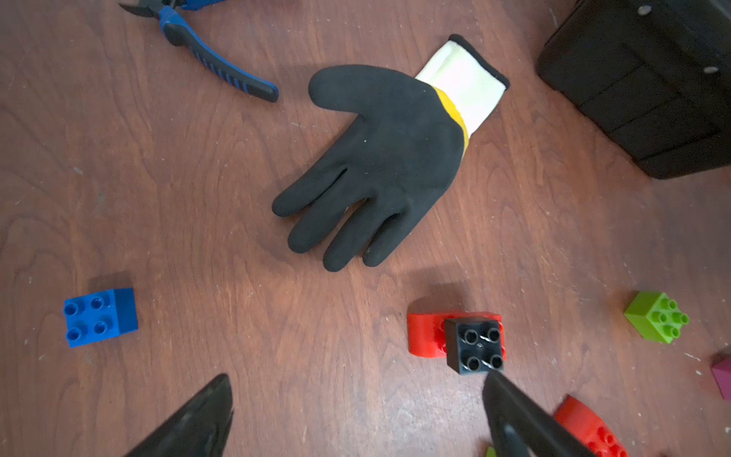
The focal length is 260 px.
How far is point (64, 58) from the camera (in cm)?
21.8
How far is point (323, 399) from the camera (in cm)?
20.9
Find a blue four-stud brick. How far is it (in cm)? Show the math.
Pixel: (101, 317)
Edges: (94, 293), (105, 339)
Size in the image = √((105 - 94)² + (339 - 293)²) = 47 px
Physical size ≈ 3.1 cm
Depth = focal length × physical size / size in the image = 260 × 3.1 / 47 = 17.1 cm
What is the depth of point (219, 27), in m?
0.237
